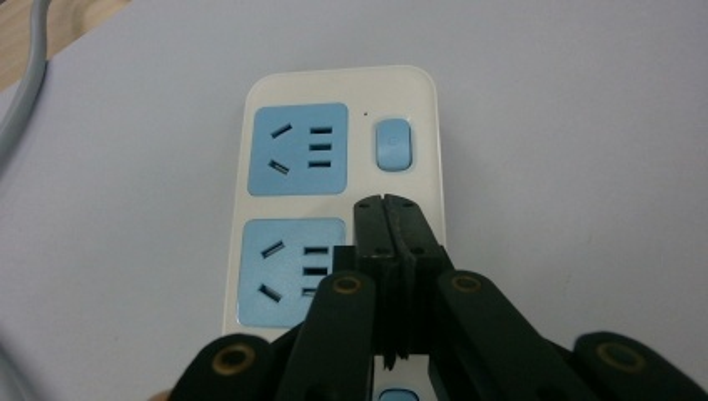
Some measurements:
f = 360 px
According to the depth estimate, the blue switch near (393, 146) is one hundred twenty-one millimetres from the camera.
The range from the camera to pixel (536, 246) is one hundred thirty-eight millimetres.
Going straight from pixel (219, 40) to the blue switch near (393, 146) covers one hundred nineteen millimetres.
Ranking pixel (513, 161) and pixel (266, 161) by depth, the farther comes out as pixel (513, 161).
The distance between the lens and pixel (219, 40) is one hundred eighty-two millimetres.
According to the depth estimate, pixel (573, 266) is one hundred thirty-four millimetres from the camera.
